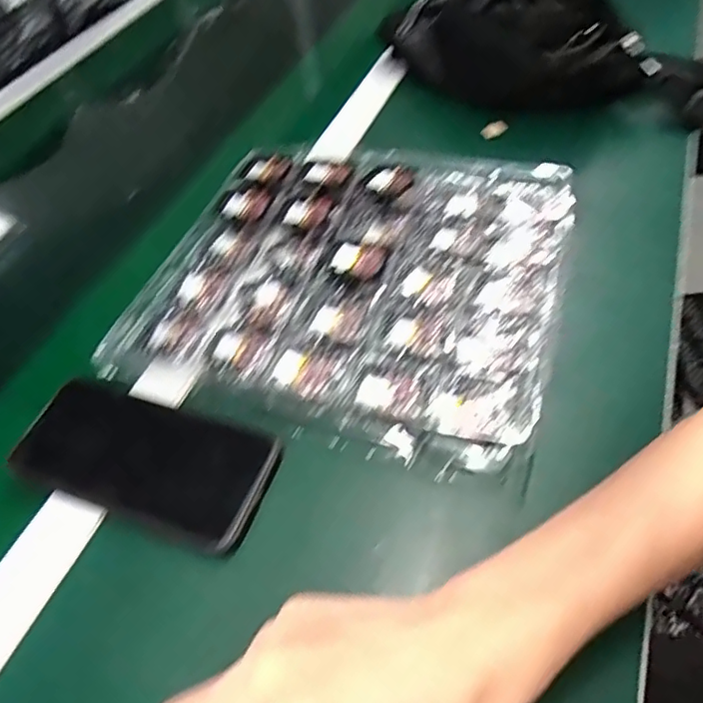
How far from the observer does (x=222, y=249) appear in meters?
0.474

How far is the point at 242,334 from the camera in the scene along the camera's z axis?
16.25 inches

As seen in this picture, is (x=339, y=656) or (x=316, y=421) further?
(x=316, y=421)

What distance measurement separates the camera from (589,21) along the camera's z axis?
57.7 cm

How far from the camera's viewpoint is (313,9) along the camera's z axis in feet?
4.167

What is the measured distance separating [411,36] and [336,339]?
0.415 metres

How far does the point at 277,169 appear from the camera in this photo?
51.7 centimetres

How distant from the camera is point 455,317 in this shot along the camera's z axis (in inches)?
15.79

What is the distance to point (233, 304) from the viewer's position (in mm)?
434

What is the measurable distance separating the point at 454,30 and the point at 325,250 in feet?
1.029

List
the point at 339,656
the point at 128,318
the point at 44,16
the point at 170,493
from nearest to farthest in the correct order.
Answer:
the point at 339,656, the point at 170,493, the point at 128,318, the point at 44,16

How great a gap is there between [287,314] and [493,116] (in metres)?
0.353

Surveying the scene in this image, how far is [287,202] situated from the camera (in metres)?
0.492

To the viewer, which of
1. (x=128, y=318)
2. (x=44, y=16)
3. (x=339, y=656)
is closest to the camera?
(x=339, y=656)

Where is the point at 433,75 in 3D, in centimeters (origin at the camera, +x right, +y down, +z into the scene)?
(8.9, -30.0, 63.7)

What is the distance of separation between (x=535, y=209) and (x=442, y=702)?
371 millimetres

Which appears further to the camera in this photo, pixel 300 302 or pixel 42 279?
pixel 42 279

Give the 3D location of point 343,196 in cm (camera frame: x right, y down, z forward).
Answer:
(-0.7, -13.0, 49.1)

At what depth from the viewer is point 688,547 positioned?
0.257 m

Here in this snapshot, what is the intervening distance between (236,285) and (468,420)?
20.6 centimetres

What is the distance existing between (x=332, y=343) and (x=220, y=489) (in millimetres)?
117

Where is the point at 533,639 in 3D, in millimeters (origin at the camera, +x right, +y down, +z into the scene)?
(75, 118, 240)

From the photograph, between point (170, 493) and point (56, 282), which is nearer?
point (170, 493)
